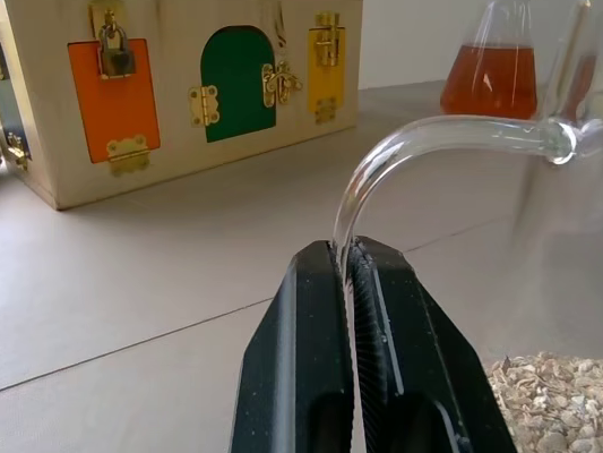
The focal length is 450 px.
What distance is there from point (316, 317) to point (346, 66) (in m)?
0.404

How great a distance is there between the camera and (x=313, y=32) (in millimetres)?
384

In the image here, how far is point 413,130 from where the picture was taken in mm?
95

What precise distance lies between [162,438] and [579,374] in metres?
0.138

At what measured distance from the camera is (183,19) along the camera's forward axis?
295 mm

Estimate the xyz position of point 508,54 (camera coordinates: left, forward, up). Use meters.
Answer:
(-0.207, 0.440, 0.172)

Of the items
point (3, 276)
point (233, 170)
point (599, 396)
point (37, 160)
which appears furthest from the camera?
point (233, 170)

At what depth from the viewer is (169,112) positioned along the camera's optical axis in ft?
1.024

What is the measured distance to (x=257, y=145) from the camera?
0.384 m

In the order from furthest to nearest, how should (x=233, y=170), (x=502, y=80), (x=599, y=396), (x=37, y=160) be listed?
(x=502, y=80) → (x=233, y=170) → (x=37, y=160) → (x=599, y=396)

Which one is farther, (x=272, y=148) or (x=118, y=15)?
(x=272, y=148)

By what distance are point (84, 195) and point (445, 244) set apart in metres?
0.230

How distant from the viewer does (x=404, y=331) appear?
0.214 feet

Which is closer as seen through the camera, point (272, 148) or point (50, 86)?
point (50, 86)

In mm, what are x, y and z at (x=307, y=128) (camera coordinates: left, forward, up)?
(-5, 422, 93)

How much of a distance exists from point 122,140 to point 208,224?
8.9cm

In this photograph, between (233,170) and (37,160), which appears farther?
(233,170)

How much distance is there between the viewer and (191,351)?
0.576ft

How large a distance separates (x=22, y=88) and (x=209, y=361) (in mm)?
204

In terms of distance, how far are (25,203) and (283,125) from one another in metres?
0.213

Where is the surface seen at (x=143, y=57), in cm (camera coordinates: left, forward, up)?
(10.3, 28.6, 11.1)

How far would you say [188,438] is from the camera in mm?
141

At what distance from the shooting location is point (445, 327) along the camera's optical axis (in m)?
0.068
